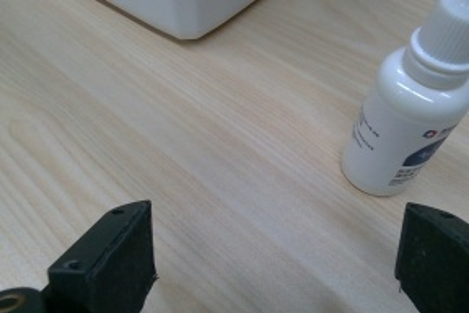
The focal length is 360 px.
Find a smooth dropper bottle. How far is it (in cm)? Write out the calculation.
Position in the image: (419, 100)
Opposite edges: (379, 69), (464, 112)
Size in pixels = √((464 - 379)² + (112 - 69)²) = 95 px
Actual size ≈ 2.8 cm
Distance = focal length × actual size / size in pixels = 360 × 2.8 / 95 = 10.6 cm
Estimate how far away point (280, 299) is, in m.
0.125
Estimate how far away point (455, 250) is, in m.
0.074
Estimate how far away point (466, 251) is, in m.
0.071
